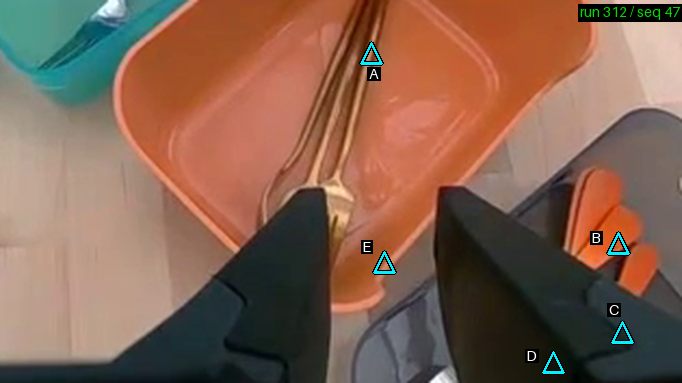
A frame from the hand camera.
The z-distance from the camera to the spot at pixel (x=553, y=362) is 6.7 cm.
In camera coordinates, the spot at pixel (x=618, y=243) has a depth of 36.3 cm.
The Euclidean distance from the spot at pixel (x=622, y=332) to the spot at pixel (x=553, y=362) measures 0.7 cm.
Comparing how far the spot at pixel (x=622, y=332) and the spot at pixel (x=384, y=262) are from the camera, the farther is the spot at pixel (x=384, y=262).
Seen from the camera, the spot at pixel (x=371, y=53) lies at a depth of 37.9 cm.
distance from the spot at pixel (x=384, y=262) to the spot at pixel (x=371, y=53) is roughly 12.8 cm
